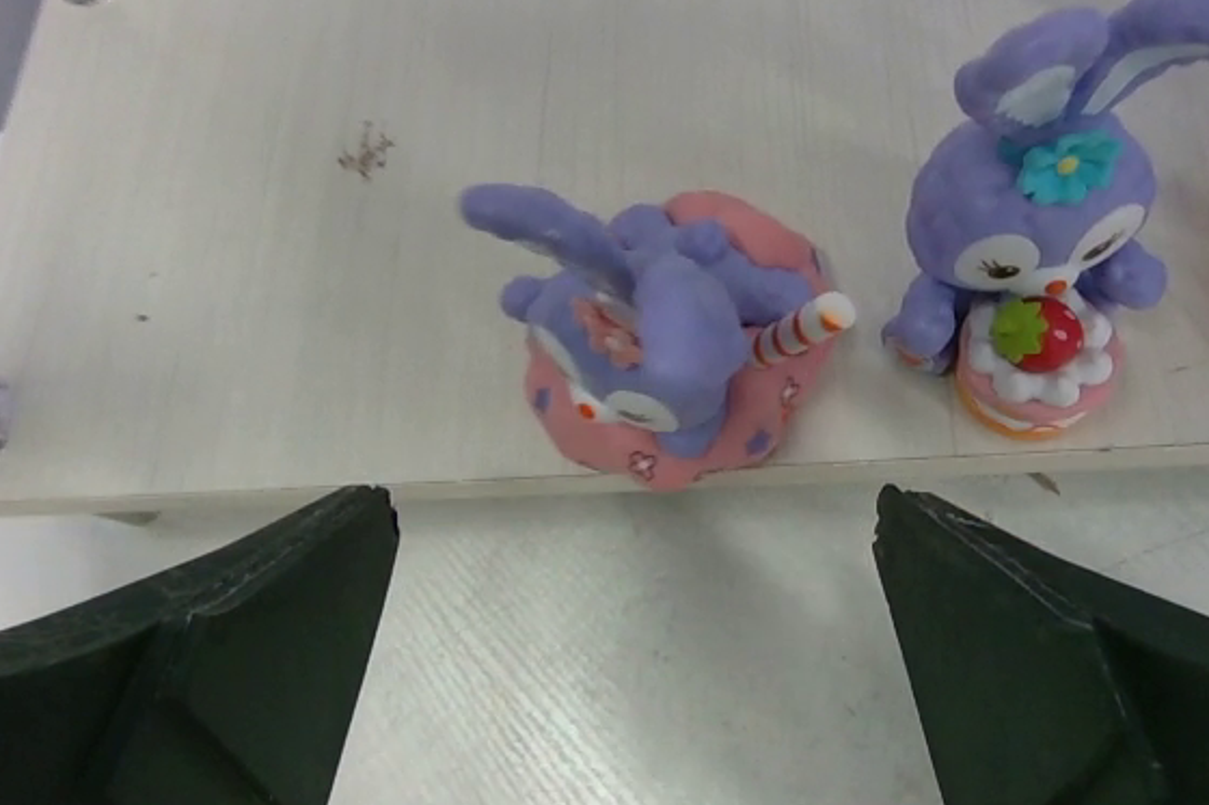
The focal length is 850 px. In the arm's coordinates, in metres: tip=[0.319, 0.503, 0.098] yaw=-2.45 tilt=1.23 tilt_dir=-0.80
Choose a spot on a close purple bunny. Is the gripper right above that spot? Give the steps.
Close purple bunny: pixel (1035, 197)
Spot straight below the gripper: (632, 484)
Offset right in the picture ≈ 0.067 m
Offset up in the picture ≈ 0.031 m
Picture right, in the arm's axes = (cos(yaw), sin(yaw)) = (cos(-2.45), sin(-2.45)) = (-0.770, -0.638)
Picture up, in the arm's axes = (-sin(yaw), cos(yaw)) = (0.638, -0.770)
Move = offset right * picture right + offset up * picture up = 0.067 * (-0.770, -0.638) + 0.031 * (0.638, -0.770) = (-0.032, -0.067) m
Target = tip + move = (0.319, 0.503) + (-0.032, -0.067) = (0.287, 0.436) m
Length of the move = sqrt((-0.032)^2 + (-0.067)^2) = 0.074 m
Lined up (within 0.02 m)? 0.074 >= 0.02, so no
